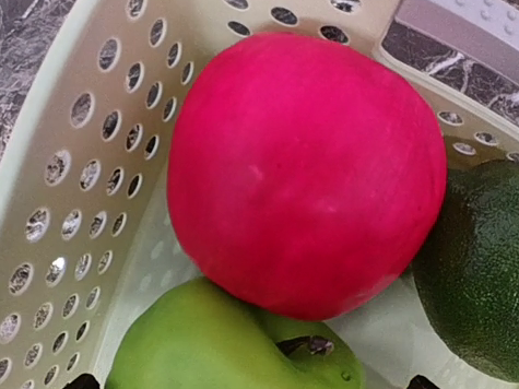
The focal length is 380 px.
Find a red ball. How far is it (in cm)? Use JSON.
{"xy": [301, 173], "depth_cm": 7.4}
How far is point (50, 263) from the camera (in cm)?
9.2
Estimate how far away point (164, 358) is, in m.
0.08
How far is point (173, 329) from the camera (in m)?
0.08
